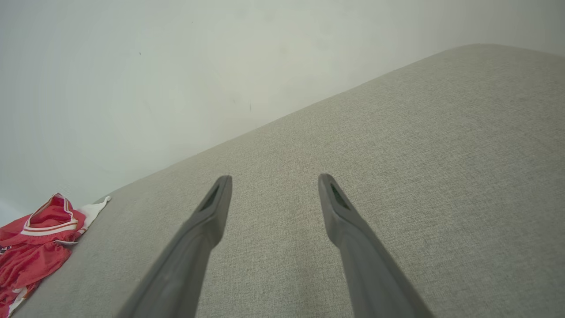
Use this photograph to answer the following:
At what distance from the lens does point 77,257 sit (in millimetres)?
350

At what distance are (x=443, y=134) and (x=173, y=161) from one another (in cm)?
73.1

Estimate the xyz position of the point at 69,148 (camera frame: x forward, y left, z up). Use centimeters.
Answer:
(68.7, 70.9, 9.1)

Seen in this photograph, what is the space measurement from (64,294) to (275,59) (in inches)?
24.23

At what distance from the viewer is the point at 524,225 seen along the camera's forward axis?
5.41 inches

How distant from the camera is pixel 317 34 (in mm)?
517

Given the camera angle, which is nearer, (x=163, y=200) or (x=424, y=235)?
(x=424, y=235)

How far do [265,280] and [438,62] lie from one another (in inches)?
17.08

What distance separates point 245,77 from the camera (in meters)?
0.573

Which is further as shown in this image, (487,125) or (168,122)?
(168,122)

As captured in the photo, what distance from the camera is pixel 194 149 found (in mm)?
697

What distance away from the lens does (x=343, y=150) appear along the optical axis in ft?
0.876

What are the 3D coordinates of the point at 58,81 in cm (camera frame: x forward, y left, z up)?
(56.7, 62.9, 26.5)

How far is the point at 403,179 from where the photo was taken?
20.1cm

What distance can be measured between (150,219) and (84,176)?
65.8 centimetres

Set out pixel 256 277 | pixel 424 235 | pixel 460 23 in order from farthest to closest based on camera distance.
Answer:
pixel 460 23
pixel 256 277
pixel 424 235

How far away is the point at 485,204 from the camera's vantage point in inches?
6.18

